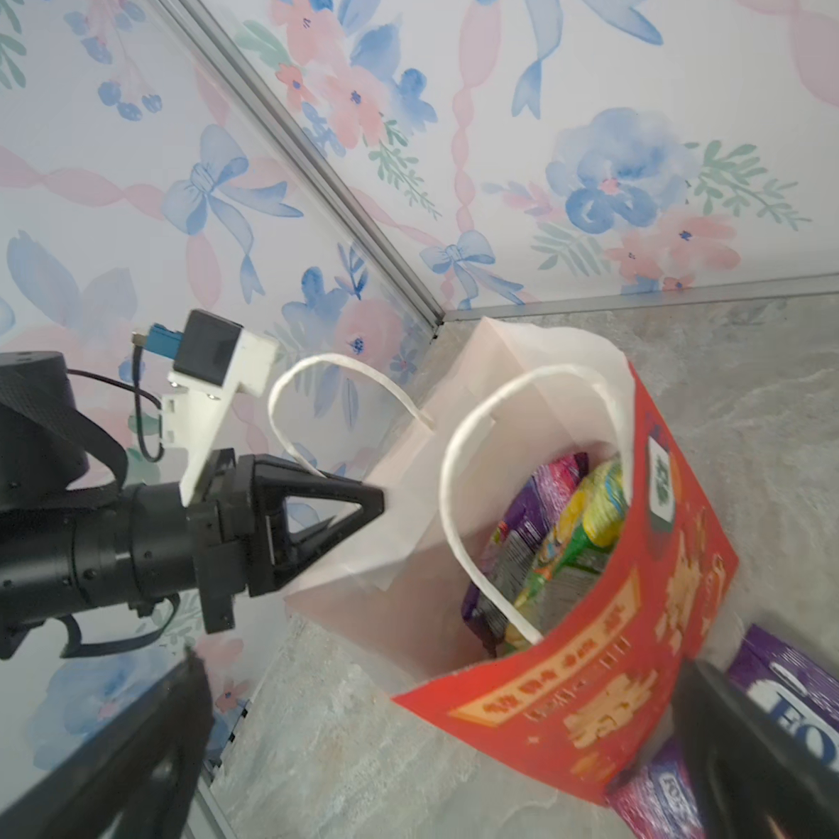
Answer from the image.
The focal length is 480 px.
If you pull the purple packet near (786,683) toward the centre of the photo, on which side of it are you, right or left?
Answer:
Left.
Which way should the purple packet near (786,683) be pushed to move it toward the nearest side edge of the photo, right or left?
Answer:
Right.
